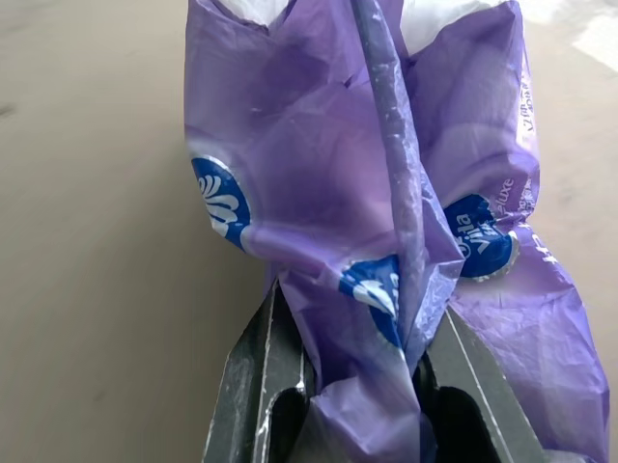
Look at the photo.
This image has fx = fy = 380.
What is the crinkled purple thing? A plastic packet
Find the distance between the purple plastic packet located at x=356, y=175 and the camera. (Unit: cm) 7.3 cm
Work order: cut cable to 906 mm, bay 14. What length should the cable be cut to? 906 mm
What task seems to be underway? Gripping and holding a plastic packet
Estimate how far from the lens pixel x=519, y=41 is. (Unit: cm) 9.6 cm
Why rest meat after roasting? Resting lets the juices settle back into the meat so it stays moist when cut.
Need the farther of pixel x=509, y=359 and pixel x=430, y=191 from the camera. pixel x=509, y=359
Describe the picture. A black two-fingered gripper holds a crumpled purple plastic packet with round blue and white logos above a plain beige surface.
